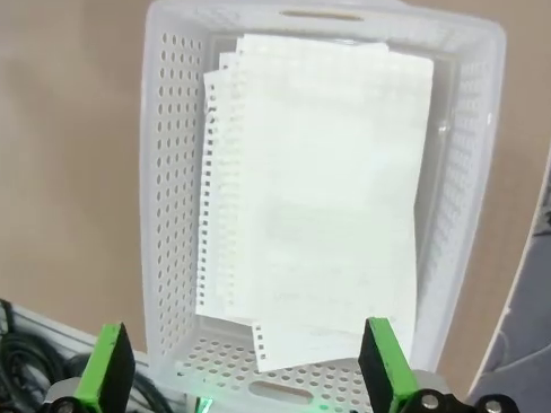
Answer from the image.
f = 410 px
Operator: what is distance of pixel <244, 70> to the camera
(in cm)
Robot: Roughly 29.7 cm.
Operator: What's the camera's distance to pixel <98, 135>? (in cm)
Robot: Roughly 34.6 cm.
Operator: Find out if pixel <440, 137> is farther than 60 cm from the camera
Robot: No.
